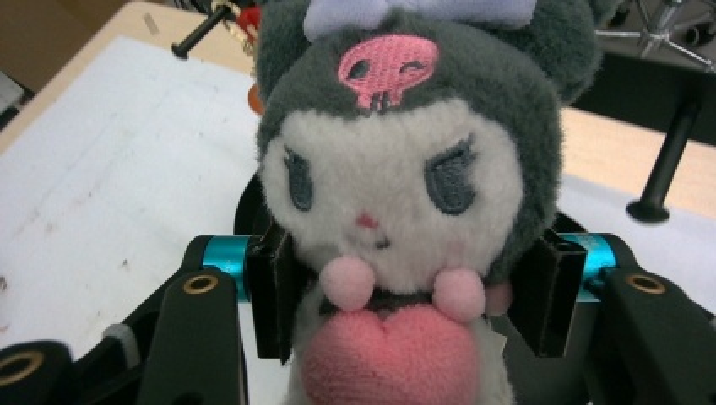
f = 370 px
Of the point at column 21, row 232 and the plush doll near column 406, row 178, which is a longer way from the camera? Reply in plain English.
The point at column 21, row 232, by depth.
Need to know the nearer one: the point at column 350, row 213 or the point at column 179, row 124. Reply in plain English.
the point at column 350, row 213
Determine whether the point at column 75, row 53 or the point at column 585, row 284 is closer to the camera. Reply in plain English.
That's the point at column 585, row 284.
